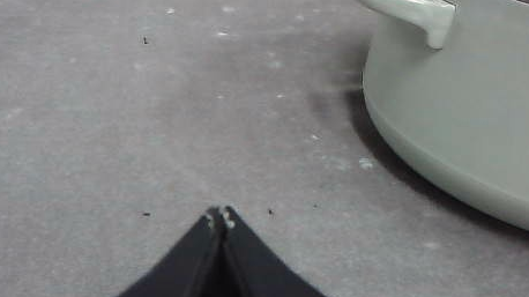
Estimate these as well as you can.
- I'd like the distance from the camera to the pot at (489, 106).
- about 268 millimetres
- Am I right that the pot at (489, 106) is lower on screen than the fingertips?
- no
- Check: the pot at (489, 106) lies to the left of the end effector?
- no
